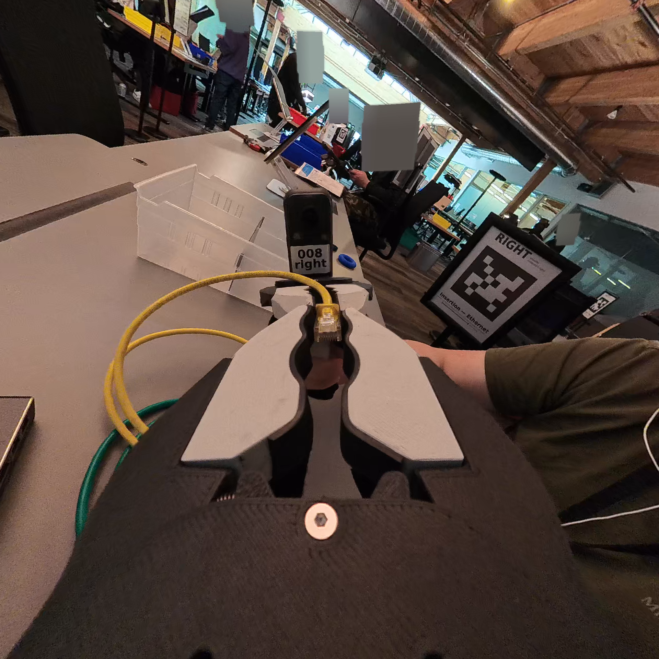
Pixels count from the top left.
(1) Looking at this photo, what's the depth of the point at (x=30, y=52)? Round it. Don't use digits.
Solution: Fifty-nine centimetres
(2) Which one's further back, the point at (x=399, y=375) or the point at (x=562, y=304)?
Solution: The point at (x=562, y=304)
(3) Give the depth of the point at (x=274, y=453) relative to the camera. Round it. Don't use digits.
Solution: Seven centimetres
